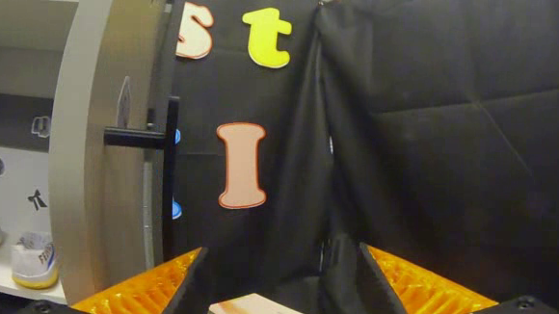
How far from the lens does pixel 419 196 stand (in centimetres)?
72.7

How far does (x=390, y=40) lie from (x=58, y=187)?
907 millimetres

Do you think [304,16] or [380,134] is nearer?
[380,134]

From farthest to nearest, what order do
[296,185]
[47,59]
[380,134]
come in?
[296,185], [380,134], [47,59]

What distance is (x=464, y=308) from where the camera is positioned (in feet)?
0.271

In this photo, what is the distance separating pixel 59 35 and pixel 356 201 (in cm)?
91.4

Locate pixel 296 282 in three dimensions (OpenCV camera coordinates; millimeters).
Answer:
(60, 519, 1037)

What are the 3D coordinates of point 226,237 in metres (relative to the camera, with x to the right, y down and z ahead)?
(-0.164, 0.287, 0.925)

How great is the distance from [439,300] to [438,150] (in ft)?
2.238

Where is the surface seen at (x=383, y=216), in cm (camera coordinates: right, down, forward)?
(29.8, 20.1, 85.2)

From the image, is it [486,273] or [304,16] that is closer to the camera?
[486,273]

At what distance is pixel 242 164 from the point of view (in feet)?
3.106

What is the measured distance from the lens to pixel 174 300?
0.102 meters

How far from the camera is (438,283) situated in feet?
0.336

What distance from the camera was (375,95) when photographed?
33.51 inches

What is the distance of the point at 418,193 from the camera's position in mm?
729

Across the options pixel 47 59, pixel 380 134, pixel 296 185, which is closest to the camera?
pixel 47 59

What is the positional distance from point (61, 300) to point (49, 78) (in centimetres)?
47.0

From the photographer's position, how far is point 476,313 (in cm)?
7.1

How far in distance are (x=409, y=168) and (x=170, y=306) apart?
0.757 metres

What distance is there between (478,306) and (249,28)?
1044 mm

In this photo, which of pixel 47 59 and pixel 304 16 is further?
pixel 304 16

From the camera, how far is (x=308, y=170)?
103.2cm
